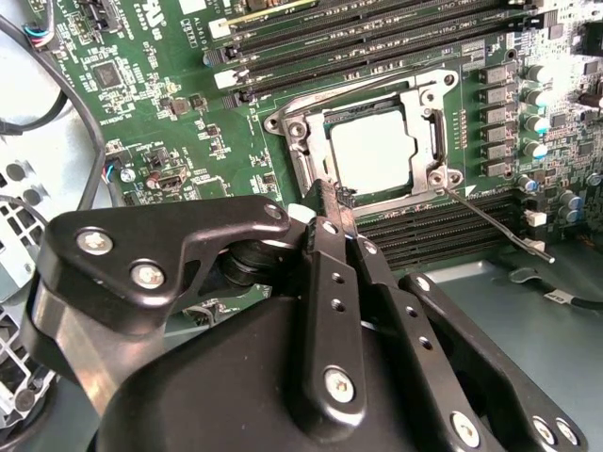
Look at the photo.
What's the distance from my viewpoint to the cpu cover at pixel (303,141) (inches)?
About 7.9 inches.

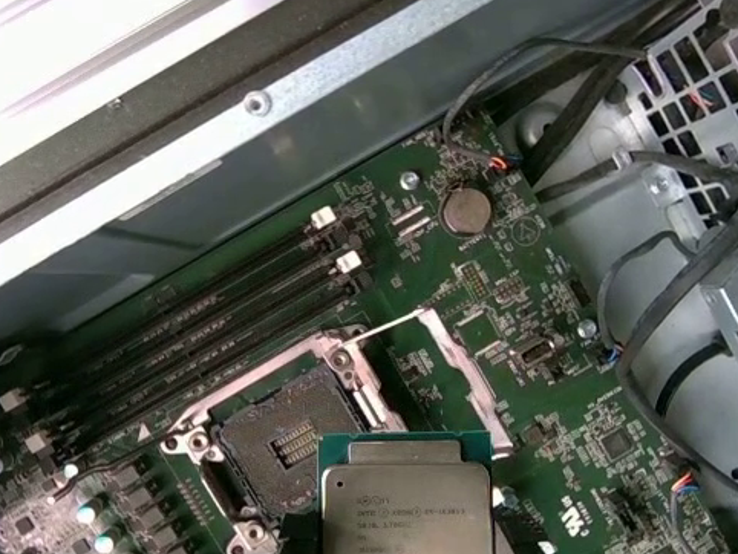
What's the distance from my viewpoint to the point at (331,201) (inches)?
About 10.3 inches.

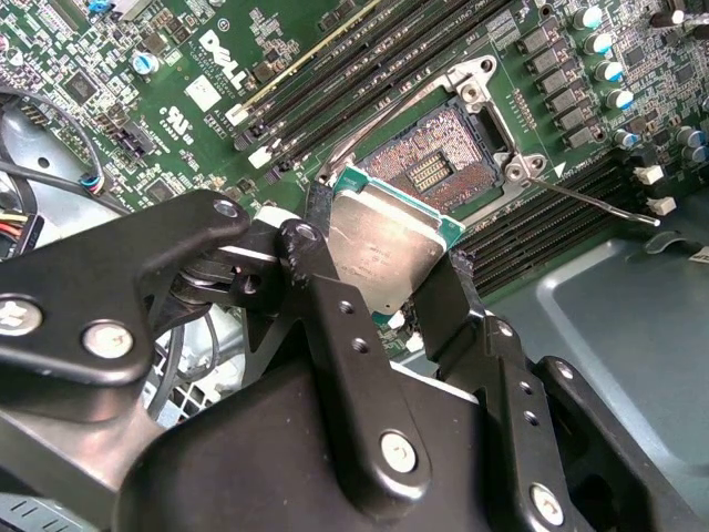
What's the distance from my viewpoint to the point at (293,100) (inches)?
About 8.0 inches.

